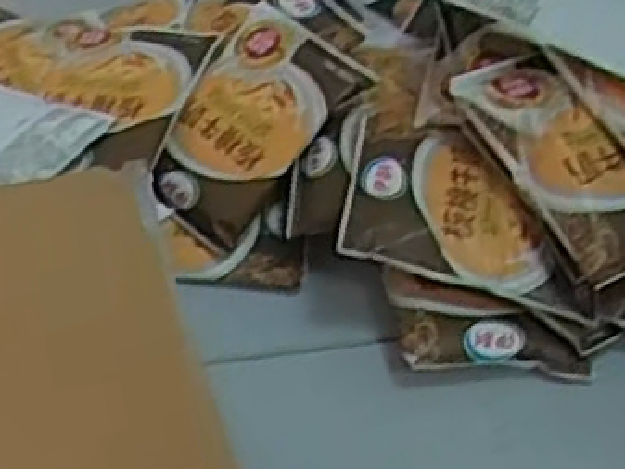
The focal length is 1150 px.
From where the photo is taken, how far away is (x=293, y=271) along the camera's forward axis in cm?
64.0

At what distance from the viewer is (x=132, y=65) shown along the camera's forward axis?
26.49 inches

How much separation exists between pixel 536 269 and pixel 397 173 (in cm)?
8.6

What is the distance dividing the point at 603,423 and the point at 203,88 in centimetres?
29.4

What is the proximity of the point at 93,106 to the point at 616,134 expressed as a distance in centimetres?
28.6

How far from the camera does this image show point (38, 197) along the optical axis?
1.712ft

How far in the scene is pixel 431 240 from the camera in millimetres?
579

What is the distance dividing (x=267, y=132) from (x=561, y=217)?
174mm

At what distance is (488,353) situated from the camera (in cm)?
57.8

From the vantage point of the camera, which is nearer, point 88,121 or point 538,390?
point 538,390

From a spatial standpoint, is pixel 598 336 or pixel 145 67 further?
pixel 145 67

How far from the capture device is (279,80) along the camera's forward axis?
2.162 ft

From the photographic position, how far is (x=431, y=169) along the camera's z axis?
0.604 m

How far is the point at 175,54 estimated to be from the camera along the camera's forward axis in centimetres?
67.6

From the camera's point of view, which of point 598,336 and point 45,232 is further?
point 598,336

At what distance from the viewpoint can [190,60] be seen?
0.680 m

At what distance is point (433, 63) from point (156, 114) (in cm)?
16.1

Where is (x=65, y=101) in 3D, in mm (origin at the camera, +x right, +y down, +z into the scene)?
(-142, -77, 664)

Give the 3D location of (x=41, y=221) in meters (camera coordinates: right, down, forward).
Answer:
(-0.119, -0.006, 0.505)

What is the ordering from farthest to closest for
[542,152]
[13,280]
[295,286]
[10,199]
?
[295,286]
[542,152]
[10,199]
[13,280]

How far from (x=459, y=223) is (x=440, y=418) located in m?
0.097

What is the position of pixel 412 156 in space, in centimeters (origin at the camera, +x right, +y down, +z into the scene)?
(5.2, -4.1, 61.0)

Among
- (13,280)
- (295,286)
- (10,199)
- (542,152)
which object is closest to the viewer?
(13,280)
